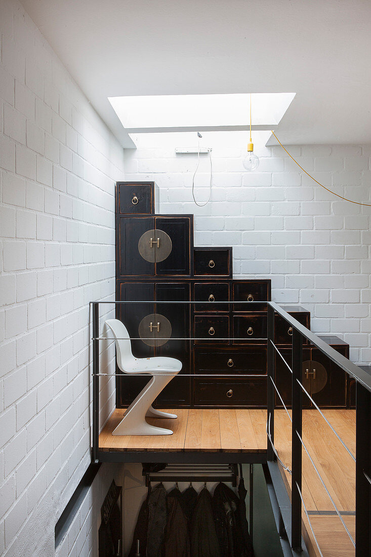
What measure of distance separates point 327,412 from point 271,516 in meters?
1.00

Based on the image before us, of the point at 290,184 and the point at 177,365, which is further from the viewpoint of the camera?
the point at 290,184

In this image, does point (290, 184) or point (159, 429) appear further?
point (290, 184)

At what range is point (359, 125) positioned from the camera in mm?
3117

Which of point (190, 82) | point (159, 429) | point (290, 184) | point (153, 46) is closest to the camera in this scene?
point (153, 46)

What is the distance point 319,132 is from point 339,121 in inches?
10.7

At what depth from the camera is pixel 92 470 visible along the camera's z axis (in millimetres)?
2762

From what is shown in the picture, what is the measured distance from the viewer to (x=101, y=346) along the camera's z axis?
2.96 m

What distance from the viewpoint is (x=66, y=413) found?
87.6 inches

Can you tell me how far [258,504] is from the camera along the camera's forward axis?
341 cm

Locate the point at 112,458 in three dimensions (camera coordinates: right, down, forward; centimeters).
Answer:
(-49, 121, 273)

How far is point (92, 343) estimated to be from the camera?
2.74 meters

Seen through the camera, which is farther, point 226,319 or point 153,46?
point 226,319

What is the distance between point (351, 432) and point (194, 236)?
6.66 feet

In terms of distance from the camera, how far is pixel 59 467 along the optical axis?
2107mm

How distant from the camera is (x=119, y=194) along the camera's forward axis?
3373 mm

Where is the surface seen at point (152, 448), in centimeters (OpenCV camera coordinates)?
(-22, 113, 271)

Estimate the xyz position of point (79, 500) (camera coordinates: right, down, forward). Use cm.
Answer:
(-64, 134, 245)

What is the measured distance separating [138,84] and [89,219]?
2.87ft

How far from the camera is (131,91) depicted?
2496 millimetres

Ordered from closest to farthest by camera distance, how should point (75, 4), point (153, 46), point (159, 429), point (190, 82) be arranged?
1. point (75, 4)
2. point (153, 46)
3. point (190, 82)
4. point (159, 429)

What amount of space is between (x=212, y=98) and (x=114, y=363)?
7.41 ft

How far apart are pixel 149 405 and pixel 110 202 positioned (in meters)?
1.59
